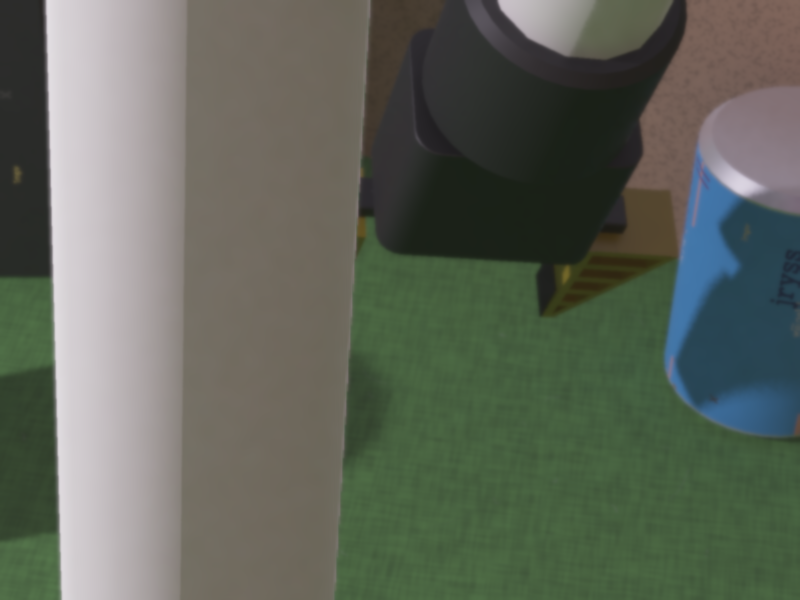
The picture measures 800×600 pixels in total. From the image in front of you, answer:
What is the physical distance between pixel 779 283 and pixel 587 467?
98 millimetres

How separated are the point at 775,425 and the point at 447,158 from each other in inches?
8.88

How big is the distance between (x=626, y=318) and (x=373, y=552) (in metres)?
0.16

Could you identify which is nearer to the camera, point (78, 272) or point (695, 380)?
point (78, 272)

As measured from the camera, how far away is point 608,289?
2.223 feet

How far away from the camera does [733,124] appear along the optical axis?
72.1 cm

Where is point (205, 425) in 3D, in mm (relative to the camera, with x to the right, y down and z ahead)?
(-30, 19, 321)

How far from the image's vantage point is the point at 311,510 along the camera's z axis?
13.44 inches

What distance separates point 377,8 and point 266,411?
0.53 meters

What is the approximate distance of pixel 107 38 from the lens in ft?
0.96

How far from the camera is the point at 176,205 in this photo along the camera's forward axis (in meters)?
0.30

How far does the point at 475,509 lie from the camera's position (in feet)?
2.39

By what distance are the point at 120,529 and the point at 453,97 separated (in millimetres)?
256

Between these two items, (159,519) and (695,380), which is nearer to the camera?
(159,519)

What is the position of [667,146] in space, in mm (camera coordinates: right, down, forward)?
(104, -60, 808)

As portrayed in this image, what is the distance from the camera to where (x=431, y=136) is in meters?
0.58

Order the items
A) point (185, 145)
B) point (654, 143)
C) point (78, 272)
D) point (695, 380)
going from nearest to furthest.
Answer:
1. point (185, 145)
2. point (78, 272)
3. point (695, 380)
4. point (654, 143)

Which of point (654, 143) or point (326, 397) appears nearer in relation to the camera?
point (326, 397)

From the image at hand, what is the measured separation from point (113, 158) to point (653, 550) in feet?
1.47

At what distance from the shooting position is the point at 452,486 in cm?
73.6

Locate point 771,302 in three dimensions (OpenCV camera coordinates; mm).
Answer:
(128, 1, 715)

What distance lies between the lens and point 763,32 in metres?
0.76

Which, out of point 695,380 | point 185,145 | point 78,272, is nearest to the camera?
point 185,145
